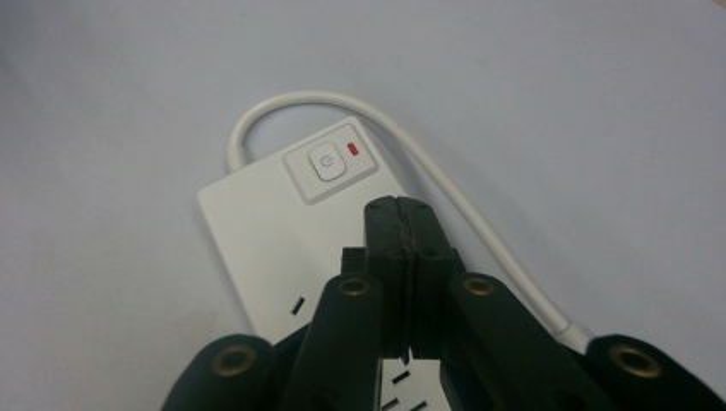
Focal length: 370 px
1. Please work out how wide the switch at (326, 158) is. Roughly is fine.
13 mm
2. How far is it from the switch at (326, 158) over to the white power strip at (283, 208)?
a: 30 mm b: 60 mm c: 15 mm
a
